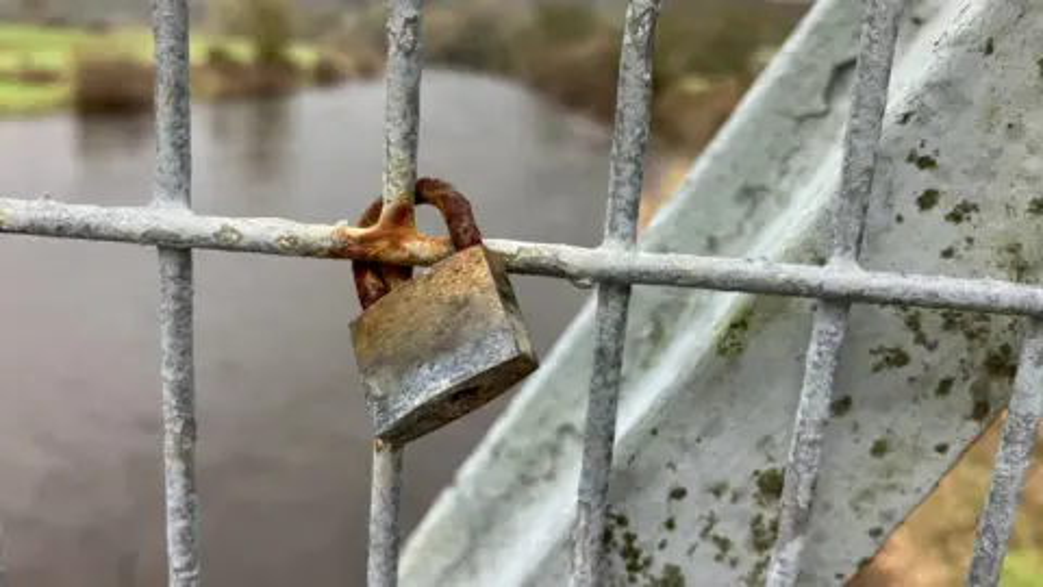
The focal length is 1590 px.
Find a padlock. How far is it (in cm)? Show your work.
Location: (437, 329)
Endpoints: (420, 435), (459, 194)
Span in the image = √((459 - 420)² + (435 - 194)²) = 244 px
Physical span ≈ 6.0 cm
Distance from the camera = focal length × physical span / span in the image = 1590 × 6.0 / 244 = 39.1 cm
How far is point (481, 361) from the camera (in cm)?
38.2
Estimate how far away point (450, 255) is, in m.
0.40
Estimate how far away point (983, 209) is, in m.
0.45
